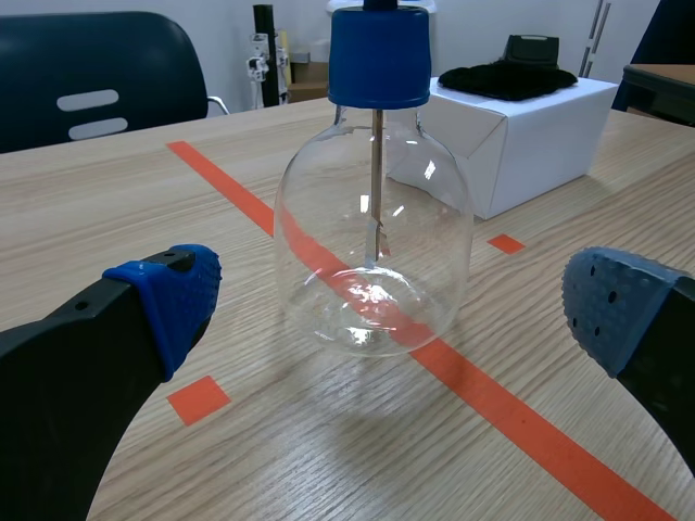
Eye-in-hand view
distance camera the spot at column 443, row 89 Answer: Approx. 31.7 cm.
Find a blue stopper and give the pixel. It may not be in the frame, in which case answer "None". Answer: column 379, row 54
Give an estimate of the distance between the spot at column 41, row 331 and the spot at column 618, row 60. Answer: Approx. 282.6 cm.
